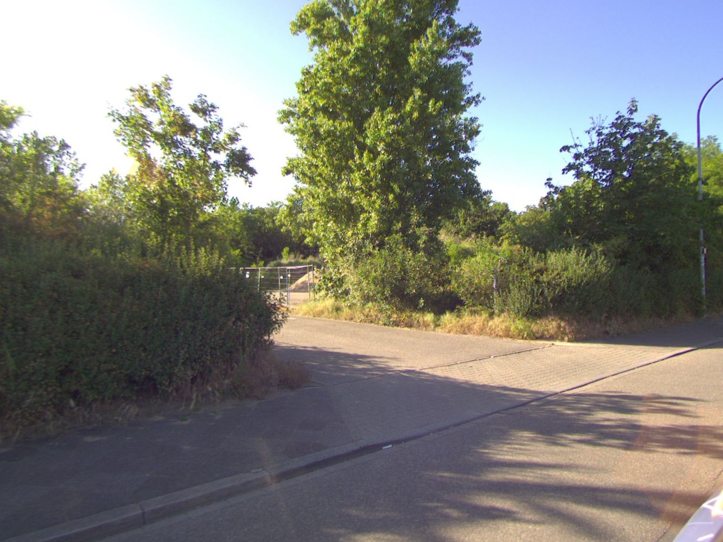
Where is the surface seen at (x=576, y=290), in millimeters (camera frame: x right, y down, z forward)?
(5717, 497, 12923)

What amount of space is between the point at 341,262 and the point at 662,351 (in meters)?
10.8

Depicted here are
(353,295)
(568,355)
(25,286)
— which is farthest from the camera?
(353,295)

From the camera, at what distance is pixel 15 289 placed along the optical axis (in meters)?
4.38

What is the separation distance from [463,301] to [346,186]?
5541mm

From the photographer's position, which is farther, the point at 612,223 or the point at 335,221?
the point at 335,221

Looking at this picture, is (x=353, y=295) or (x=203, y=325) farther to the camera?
(x=353, y=295)

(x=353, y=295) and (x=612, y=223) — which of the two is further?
(x=353, y=295)

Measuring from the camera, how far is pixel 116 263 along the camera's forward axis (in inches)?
211

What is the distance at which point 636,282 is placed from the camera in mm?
14197

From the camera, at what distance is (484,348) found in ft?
32.7

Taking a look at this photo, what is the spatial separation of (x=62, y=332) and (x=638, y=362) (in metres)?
9.43

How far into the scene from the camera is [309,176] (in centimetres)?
1936

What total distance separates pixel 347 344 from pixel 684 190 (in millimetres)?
13753

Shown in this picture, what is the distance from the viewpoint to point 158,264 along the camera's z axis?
561cm

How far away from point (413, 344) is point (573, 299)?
4.70 meters

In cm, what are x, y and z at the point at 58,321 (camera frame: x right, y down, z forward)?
(-308, 49, 466)

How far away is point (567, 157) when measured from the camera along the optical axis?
1530 cm

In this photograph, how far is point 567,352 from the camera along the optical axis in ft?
33.0

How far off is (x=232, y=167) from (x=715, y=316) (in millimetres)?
18470

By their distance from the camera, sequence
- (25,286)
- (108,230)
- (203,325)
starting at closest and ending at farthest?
(25,286)
(203,325)
(108,230)

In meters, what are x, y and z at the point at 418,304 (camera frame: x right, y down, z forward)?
(1.81, 1.04, 15.42)

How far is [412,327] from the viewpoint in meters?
13.7
